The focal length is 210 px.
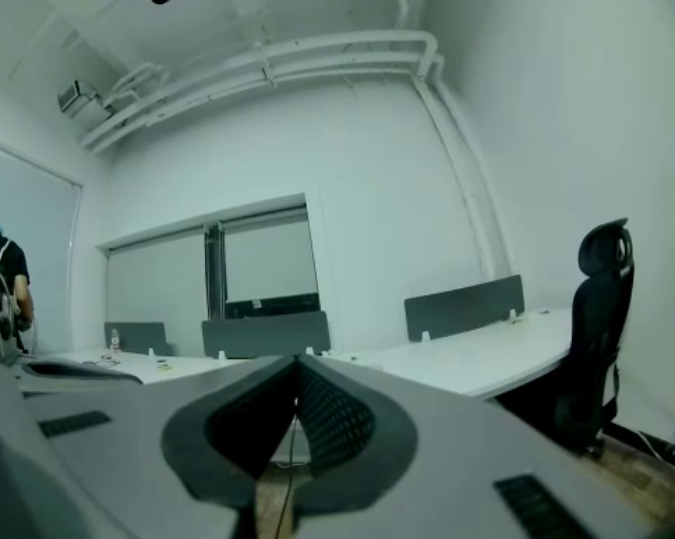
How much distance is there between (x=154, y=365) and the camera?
0.916 metres

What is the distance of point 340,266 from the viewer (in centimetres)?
126.2

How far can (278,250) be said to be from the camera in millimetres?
1446

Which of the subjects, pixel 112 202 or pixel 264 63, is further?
pixel 112 202

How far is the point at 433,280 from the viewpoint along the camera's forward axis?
1266 mm

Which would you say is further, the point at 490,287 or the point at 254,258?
the point at 254,258

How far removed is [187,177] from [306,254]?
1.143 m

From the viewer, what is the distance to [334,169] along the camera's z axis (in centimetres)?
133.2

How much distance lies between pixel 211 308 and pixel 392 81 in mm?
2389

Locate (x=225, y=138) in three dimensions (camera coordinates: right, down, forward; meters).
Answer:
(-0.873, -1.058, 1.359)

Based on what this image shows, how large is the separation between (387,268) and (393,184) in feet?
1.813

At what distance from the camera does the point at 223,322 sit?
1.129 meters

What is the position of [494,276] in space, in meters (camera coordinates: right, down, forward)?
(0.966, 0.054, 1.192)

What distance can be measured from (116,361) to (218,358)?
730 millimetres

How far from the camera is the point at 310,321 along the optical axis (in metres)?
1.135

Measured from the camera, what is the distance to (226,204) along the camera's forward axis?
4.237 ft

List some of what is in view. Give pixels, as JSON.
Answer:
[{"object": "chair", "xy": [598, 318]}]

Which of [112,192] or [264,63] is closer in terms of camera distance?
[264,63]
